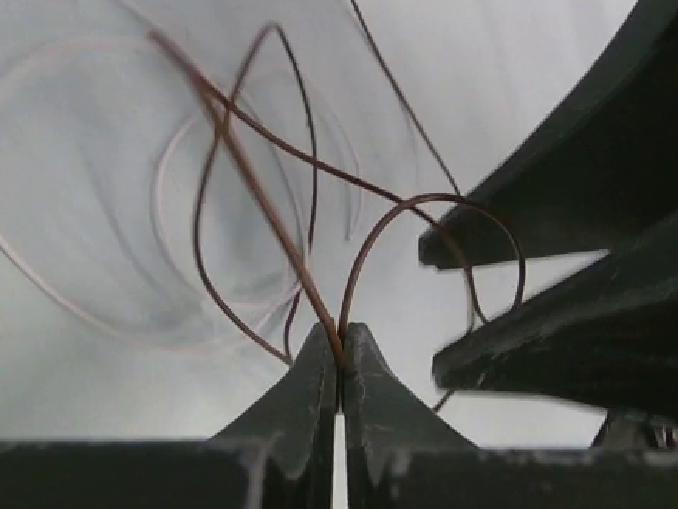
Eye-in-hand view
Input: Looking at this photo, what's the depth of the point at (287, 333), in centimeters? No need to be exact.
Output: Around 22 centimeters
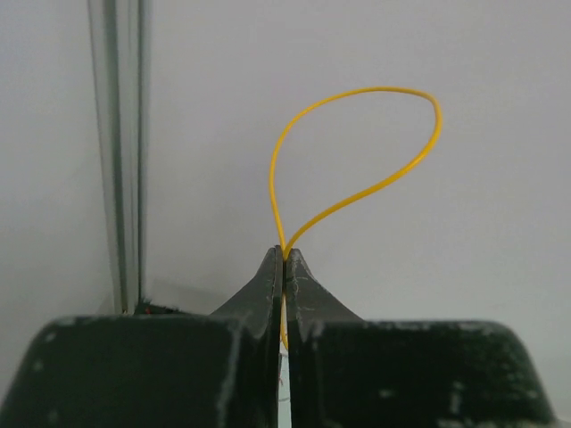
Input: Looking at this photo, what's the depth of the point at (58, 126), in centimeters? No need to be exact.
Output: Around 25 centimeters
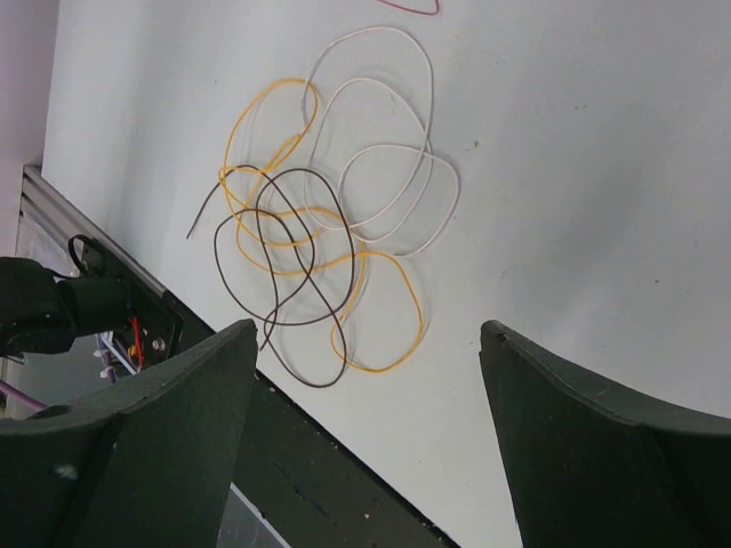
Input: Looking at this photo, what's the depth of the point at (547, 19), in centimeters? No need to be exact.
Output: Around 25 centimeters
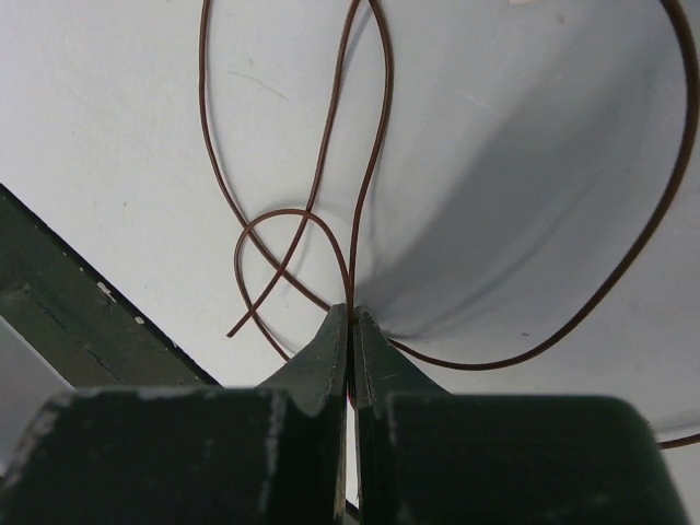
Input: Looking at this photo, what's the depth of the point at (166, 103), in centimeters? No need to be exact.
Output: Around 16 centimeters
